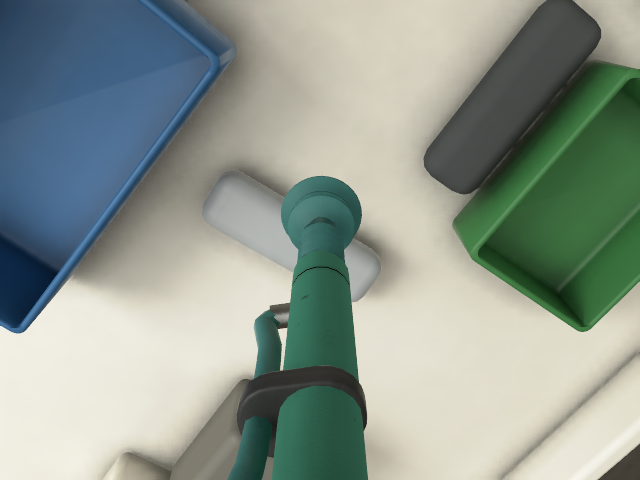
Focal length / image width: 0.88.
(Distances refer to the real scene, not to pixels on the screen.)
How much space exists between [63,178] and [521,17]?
0.53 meters

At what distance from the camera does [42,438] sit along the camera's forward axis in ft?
2.65

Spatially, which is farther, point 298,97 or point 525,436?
point 525,436

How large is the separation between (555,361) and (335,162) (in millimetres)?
412

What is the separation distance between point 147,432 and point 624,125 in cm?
73.1

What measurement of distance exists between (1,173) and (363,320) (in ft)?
1.53

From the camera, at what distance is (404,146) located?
2.124ft

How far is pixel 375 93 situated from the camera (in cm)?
62.3

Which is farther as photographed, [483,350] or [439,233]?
[483,350]

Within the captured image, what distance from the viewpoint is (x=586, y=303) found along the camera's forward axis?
0.66 meters

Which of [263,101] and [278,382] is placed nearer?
[278,382]

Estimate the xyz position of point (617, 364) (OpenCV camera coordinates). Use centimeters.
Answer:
(40.6, 17.0, 77.5)

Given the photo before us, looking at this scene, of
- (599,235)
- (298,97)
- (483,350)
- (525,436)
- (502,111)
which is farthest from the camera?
(525,436)

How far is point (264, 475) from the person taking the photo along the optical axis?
0.68 m

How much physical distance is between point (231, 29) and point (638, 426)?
0.68 meters

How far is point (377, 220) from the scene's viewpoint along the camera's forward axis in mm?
683

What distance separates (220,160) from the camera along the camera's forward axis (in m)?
0.65

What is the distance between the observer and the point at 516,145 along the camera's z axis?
25.30 inches

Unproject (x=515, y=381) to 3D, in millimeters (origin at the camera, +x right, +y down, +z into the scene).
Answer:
(270, 195, 783)

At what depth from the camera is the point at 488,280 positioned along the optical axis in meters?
0.72

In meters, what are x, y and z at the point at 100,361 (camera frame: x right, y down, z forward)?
(-0.293, 0.162, 0.757)

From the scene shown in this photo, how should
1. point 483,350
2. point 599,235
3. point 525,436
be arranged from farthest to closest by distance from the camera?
point 525,436 → point 483,350 → point 599,235

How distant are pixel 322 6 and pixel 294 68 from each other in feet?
0.23
